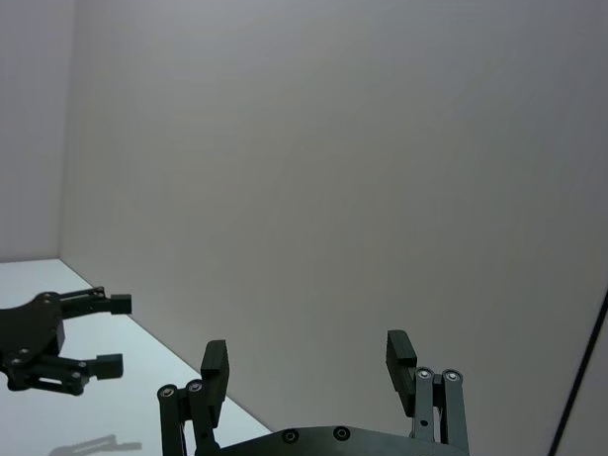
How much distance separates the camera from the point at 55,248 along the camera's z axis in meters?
0.927

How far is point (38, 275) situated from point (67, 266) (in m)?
0.081

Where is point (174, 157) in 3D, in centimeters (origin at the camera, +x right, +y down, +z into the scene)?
(-20.2, -10.9, 60.4)

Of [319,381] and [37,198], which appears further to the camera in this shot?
[37,198]

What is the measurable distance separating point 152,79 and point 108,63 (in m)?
0.177

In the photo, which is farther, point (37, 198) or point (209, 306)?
point (37, 198)

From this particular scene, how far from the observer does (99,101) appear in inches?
30.23

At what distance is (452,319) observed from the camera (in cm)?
33.7

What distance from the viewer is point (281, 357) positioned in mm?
467

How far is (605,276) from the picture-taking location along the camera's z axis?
0.884ft

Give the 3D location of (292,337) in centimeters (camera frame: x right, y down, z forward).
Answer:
(-1.4, 12.9, 45.6)

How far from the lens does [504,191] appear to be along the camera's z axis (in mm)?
307

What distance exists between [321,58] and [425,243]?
0.224 meters

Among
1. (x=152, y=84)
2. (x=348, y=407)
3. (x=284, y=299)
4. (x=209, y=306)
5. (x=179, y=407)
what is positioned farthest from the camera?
(x=152, y=84)

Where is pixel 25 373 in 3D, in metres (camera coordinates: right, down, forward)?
(-0.196, 0.102, 0.267)

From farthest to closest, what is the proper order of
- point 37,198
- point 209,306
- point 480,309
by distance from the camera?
point 37,198 → point 209,306 → point 480,309

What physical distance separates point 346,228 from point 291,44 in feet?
0.728

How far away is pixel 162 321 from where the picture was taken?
0.635 metres

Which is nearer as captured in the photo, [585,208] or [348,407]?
[585,208]

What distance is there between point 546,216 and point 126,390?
1.689 feet

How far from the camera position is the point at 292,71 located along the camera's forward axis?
17.42 inches

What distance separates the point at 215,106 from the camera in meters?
0.534

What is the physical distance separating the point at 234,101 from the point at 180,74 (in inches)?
5.67
